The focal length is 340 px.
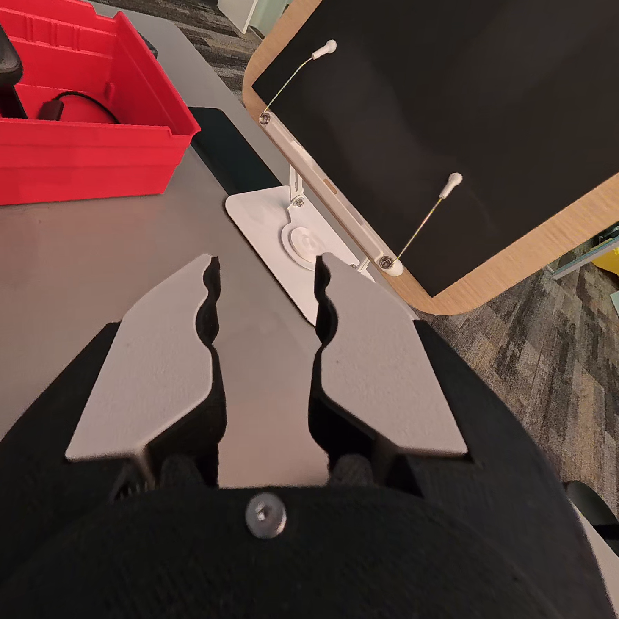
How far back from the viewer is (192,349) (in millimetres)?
83

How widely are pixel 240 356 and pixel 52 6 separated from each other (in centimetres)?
42.5

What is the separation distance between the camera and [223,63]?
223.4cm

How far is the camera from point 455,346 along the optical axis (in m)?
1.933

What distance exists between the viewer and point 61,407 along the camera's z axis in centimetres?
6.7

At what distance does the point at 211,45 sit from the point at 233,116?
8.007ft

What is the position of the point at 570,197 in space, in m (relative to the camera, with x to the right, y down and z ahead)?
(0.194, -0.087, 0.277)

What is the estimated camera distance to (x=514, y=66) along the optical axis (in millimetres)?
273

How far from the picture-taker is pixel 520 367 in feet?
7.192

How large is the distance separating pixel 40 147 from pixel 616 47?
1.438 ft

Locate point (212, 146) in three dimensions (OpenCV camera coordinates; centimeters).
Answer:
(-15.2, -25.1, 48.5)

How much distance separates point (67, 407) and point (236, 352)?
280 mm

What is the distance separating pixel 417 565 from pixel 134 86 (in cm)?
49.5

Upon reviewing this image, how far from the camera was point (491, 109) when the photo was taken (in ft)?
0.924

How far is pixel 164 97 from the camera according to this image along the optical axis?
1.110ft

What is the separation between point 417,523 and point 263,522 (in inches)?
0.89

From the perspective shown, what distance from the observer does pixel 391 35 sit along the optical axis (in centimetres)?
29.2

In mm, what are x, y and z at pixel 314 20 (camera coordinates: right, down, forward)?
(3, -284, 310)
